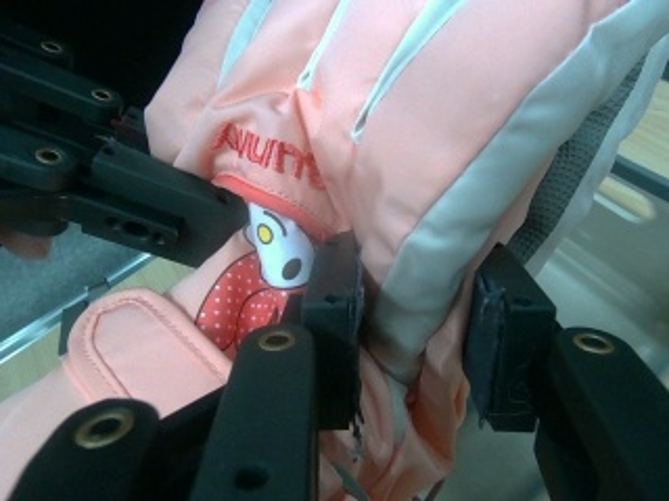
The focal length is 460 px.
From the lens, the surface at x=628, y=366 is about 0.06 metres away.
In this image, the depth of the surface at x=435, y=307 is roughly 0.09 metres.
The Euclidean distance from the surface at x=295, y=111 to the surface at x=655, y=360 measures 0.27 metres.
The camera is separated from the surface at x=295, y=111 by 0.09 metres.
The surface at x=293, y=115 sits 0.09 metres from the camera.
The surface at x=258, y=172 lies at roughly 0.10 metres from the camera.
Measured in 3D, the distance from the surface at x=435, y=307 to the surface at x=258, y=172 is 0.05 metres.
